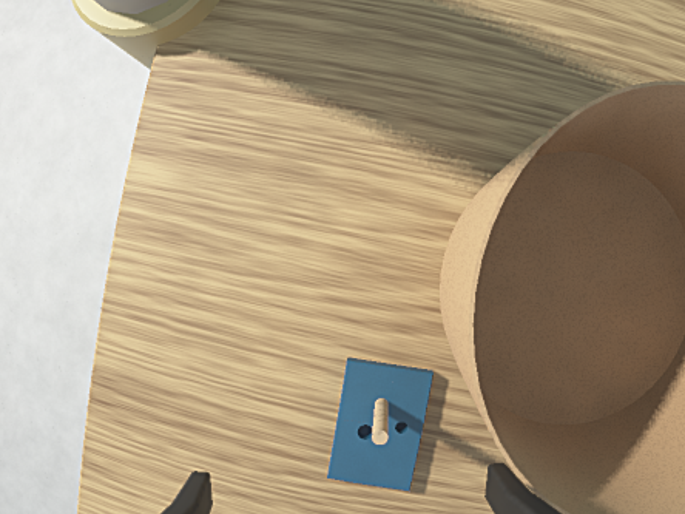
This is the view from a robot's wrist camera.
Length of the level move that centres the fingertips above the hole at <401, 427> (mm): 21
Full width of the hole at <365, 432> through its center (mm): 8
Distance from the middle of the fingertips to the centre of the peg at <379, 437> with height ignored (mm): 8
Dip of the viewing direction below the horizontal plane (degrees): 86
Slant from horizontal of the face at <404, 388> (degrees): 0
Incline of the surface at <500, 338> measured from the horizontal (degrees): 0
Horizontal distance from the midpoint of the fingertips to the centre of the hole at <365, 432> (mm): 15
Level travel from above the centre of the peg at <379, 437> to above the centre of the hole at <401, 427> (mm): 15
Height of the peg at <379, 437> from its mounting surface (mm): 48
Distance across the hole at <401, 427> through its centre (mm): 6
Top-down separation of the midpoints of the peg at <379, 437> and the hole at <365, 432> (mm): 16
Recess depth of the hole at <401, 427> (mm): 6
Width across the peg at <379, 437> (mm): 6
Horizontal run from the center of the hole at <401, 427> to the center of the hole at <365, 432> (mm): 17
